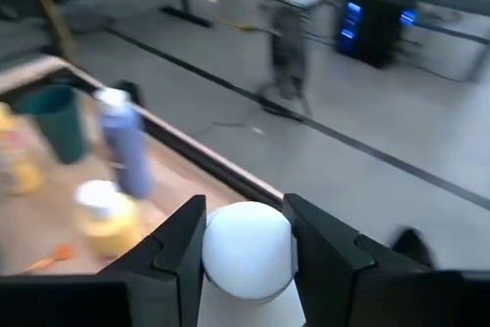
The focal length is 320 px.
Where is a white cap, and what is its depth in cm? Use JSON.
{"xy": [247, 255], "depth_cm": 8.5}
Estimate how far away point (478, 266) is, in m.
1.292
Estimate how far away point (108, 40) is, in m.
2.903
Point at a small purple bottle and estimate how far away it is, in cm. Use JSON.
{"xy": [119, 120], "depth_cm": 37.6}
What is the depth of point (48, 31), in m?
2.350
